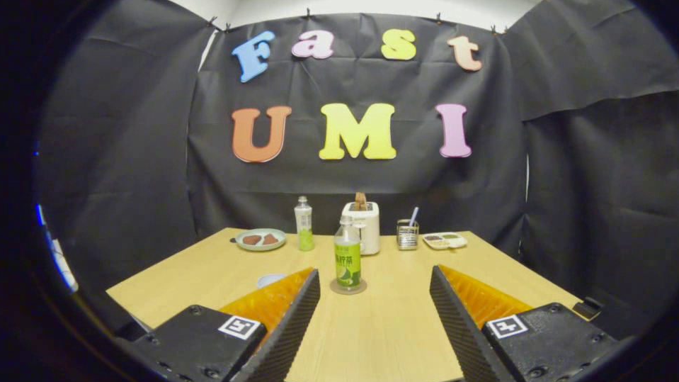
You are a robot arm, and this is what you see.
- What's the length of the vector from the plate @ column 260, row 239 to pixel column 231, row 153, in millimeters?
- Straight line: 516 mm.
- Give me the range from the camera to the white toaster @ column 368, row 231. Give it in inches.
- About 29.4 in.
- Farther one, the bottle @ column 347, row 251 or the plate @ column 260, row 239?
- The plate, by depth.
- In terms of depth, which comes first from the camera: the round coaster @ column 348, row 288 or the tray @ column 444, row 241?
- The round coaster sits closer.
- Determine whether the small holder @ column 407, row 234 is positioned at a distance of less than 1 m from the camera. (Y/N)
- Y
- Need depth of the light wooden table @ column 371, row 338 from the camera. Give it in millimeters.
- 328 mm, roughly.
